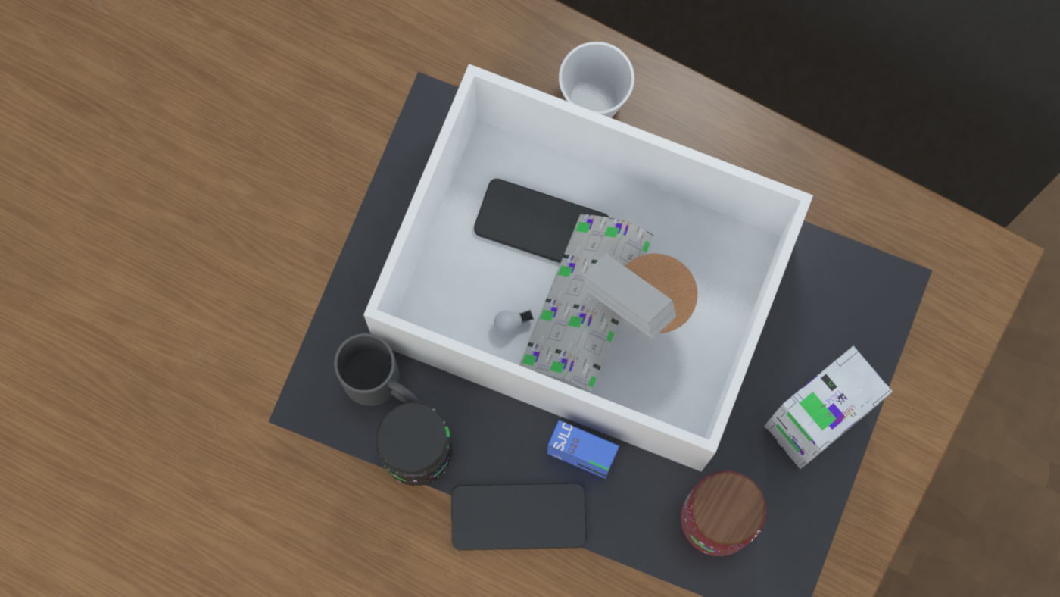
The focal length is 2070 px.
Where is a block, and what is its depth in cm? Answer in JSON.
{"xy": [629, 295], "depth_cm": 221.7}
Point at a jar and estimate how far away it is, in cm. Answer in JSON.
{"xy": [723, 513], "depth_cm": 220.9}
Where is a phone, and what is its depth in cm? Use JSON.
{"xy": [528, 219], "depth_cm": 238.7}
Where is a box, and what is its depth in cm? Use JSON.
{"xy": [575, 313], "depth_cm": 229.3}
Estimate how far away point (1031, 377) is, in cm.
306.0
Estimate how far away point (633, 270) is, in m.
2.286
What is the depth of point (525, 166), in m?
2.408
